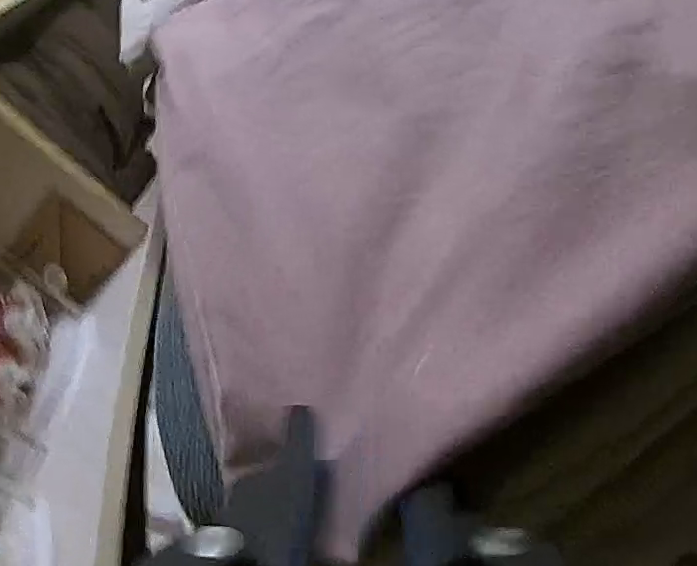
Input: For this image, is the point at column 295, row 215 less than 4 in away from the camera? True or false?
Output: False.
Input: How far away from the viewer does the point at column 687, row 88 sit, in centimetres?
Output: Approximately 12.2 cm.
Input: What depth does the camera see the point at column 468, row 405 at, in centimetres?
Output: Approximately 10.3 cm.
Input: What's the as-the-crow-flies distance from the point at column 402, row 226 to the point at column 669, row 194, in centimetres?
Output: Approximately 6.4 cm.
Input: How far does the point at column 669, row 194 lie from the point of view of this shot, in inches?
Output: Approximately 4.3 in.
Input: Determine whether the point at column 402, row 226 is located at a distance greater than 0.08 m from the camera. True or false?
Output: True.
